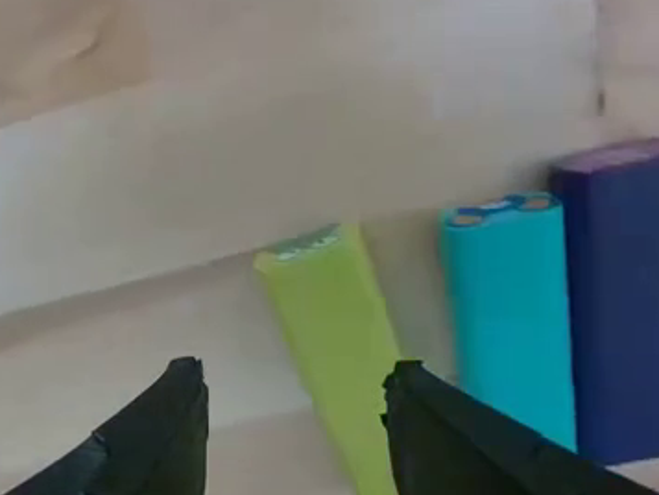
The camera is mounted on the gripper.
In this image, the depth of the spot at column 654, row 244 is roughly 13.6 centimeters.
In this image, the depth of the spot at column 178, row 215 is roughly 14.0 centimeters.
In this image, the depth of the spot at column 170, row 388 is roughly 8.7 centimeters.
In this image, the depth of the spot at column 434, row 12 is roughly 13.1 centimeters.
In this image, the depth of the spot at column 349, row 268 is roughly 13.7 centimeters.
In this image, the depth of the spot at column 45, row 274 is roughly 14.2 centimeters.
